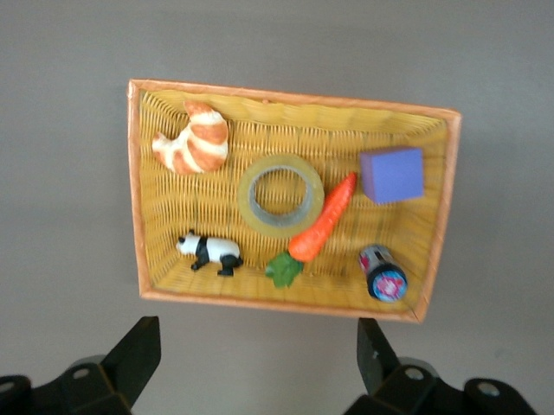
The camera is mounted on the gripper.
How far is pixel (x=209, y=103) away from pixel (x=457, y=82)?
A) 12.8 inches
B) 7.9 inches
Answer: A
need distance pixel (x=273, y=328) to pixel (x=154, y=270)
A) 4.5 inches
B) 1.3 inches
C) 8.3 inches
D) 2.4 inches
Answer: C
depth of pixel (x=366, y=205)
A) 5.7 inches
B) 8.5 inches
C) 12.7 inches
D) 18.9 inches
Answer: D
